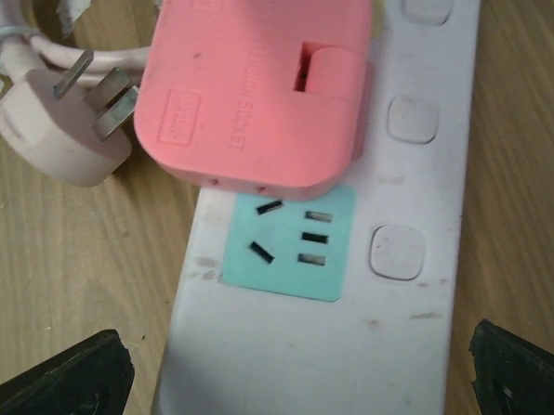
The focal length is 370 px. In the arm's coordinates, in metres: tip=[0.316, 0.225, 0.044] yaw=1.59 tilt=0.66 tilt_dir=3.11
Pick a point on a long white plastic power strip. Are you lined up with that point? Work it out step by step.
Long white plastic power strip: at (263, 369)
Where the gripper would land, going straight down: (300, 347)
Error right in the picture: about -0.009 m
Error up in the picture: about -0.005 m
Picture right, in the arm's axes = (cos(yaw), sin(yaw)) = (cos(1.59), sin(1.59)) = (-0.019, 1.000)
Picture up, in the arm's axes = (-sin(yaw), cos(yaw)) = (-1.000, -0.019)
Move = error right * picture right + error up * picture up = -0.009 * (-0.019, 1.000) + (-0.005) * (-1.000, -0.019) = (0.005, -0.009) m
Goal = tip + move = (0.316, 0.225) + (0.005, -0.009) = (0.321, 0.216) m
Length of the move = sqrt(0.005^2 + (-0.009)^2) = 0.010 m
Lined up (within 0.02 m)? 0.010 < 0.02, so yes
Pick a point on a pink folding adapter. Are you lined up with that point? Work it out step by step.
Pink folding adapter: at (248, 106)
Where the gripper would land, going straight down: (300, 347)
Error right in the picture: about -0.013 m
Error up in the picture: about 0.061 m
Picture right, in the arm's axes = (cos(yaw), sin(yaw)) = (cos(1.59), sin(1.59)) = (-0.019, 1.000)
Picture up, in the arm's axes = (-sin(yaw), cos(yaw)) = (-1.000, -0.019)
Move = error right * picture right + error up * picture up = -0.013 * (-0.019, 1.000) + 0.061 * (-1.000, -0.019) = (-0.061, -0.014) m
Goal = tip + move = (0.316, 0.225) + (-0.061, -0.014) = (0.255, 0.211) m
Length of the move = sqrt((-0.061)^2 + (-0.014)^2) = 0.063 m
Lined up (within 0.02 m)? 0.063 >= 0.02, so no
